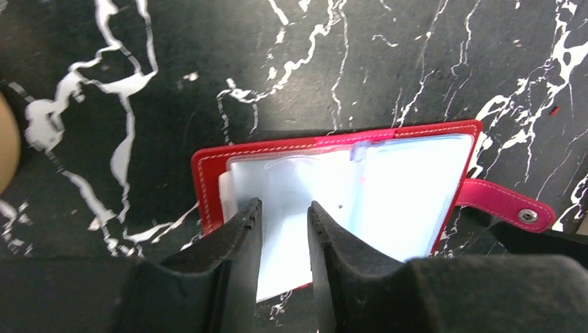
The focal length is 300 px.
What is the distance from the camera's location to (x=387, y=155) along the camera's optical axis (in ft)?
0.51

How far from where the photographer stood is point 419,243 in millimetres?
198

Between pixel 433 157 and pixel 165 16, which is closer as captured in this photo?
pixel 165 16

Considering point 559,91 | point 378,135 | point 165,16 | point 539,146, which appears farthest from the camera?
point 539,146

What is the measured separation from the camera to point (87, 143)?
0.388 ft

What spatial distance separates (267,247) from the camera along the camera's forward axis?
16.0 cm

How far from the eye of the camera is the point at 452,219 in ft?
0.70

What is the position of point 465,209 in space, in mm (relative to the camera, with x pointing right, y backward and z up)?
(126, -212, -28)

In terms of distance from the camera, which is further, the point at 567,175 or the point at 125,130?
the point at 567,175

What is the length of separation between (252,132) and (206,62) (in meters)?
0.04

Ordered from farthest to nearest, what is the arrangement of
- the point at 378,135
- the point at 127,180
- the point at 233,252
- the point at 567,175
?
the point at 567,175, the point at 378,135, the point at 127,180, the point at 233,252

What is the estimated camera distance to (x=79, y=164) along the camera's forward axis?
4.79 inches

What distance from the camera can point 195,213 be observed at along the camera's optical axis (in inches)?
5.90

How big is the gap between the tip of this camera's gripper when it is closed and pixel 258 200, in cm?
1.4

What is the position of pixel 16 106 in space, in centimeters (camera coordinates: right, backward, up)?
(-9.7, -10.6, 2.2)

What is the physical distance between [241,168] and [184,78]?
0.150 feet

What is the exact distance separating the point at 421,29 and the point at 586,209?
10.28 inches

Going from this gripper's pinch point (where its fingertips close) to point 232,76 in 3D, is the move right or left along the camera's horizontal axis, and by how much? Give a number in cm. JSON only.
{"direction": "left", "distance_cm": 2.0}

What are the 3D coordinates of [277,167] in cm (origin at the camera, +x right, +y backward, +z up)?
(-0.5, -14.3, 0.1)

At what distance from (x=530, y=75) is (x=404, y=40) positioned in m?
0.09

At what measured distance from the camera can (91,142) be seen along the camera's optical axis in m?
0.12

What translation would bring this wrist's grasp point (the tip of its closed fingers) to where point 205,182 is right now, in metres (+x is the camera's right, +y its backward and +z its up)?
(-0.036, 0.010, 0.012)

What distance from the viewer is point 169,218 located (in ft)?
0.48

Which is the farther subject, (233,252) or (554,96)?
(554,96)

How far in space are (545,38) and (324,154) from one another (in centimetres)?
13.2

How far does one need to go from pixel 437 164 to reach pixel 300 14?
111mm

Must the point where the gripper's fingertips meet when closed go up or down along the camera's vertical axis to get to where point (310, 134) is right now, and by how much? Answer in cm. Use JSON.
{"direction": "up", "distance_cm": 3.5}
